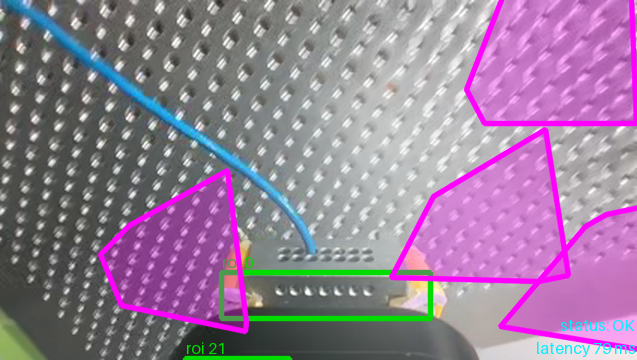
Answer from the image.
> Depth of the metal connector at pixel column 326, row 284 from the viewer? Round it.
0.11m
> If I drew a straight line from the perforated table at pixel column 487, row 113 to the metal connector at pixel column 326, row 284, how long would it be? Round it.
0.21m
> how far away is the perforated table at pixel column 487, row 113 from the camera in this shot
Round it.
0.28m
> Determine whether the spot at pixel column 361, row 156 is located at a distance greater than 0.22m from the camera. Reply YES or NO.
YES
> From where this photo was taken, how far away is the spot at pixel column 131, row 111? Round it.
0.30m
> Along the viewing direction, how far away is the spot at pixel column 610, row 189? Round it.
0.30m
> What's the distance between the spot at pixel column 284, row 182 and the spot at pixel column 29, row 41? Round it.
0.18m
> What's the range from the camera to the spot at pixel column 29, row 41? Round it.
0.28m
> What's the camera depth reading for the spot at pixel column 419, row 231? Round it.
0.33m
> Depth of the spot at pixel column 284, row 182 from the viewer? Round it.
0.31m
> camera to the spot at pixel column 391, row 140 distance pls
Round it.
0.29m
